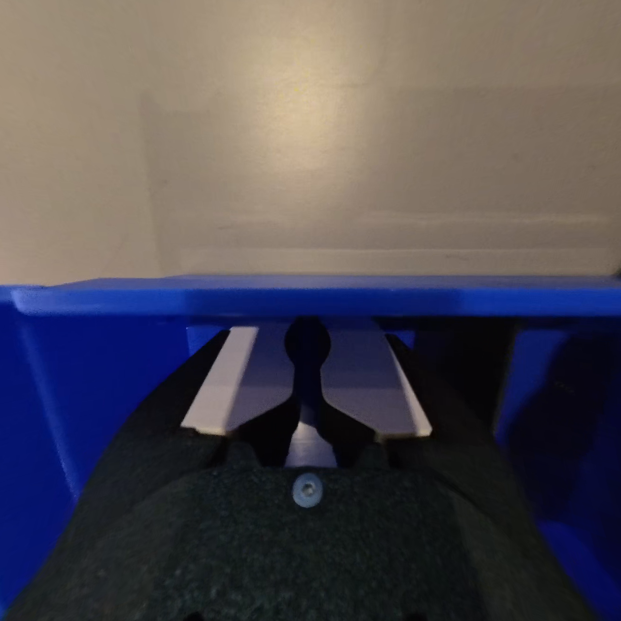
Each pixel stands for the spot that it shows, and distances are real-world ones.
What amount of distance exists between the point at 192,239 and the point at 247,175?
0.045 metres

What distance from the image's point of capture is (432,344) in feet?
0.381

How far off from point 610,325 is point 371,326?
15.6cm

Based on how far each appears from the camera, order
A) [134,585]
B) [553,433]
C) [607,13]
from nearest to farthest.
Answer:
[134,585] < [607,13] < [553,433]

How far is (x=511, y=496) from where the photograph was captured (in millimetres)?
53

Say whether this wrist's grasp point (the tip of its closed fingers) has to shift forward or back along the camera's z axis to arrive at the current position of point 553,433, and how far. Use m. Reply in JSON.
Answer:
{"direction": "forward", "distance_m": 0.028}

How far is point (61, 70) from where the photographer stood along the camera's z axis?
0.392ft

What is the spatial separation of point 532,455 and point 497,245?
147 mm

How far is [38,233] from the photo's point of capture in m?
0.140

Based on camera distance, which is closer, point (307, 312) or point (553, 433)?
point (307, 312)

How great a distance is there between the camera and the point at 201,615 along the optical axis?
3.6 cm

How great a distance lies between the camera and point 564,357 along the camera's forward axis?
0.156m

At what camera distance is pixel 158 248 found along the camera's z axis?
142 millimetres

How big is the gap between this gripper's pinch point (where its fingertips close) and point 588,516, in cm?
24.7

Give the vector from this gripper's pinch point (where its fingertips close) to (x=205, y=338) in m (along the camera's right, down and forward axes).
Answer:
(-0.061, 0.026, 0.010)

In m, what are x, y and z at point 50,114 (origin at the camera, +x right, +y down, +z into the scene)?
(-0.124, -0.094, 0.125)

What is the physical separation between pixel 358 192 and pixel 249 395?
0.112 metres

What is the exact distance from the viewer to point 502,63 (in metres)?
0.118

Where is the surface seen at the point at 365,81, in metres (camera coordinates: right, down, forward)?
(0.025, -0.106, 0.120)

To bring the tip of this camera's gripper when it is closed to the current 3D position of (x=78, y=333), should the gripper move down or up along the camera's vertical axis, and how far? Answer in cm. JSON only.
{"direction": "down", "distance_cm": 1.8}

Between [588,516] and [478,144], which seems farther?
[588,516]

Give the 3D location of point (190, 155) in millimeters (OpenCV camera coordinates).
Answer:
(-60, -77, 130)

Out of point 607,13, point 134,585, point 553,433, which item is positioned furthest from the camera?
point 553,433

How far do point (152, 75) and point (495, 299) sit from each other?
16.7 cm

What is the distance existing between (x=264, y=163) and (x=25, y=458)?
0.142m

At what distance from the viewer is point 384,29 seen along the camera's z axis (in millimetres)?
115
